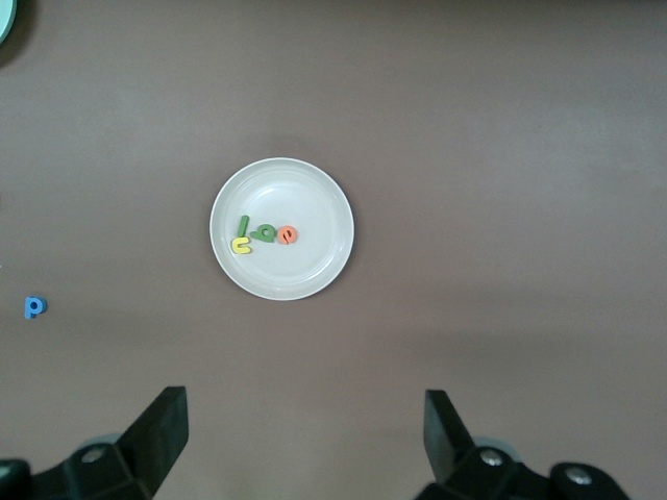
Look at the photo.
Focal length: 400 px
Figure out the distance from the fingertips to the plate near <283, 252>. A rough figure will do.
43 cm.
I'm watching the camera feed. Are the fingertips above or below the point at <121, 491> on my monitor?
Above.
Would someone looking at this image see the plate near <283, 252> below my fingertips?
No.
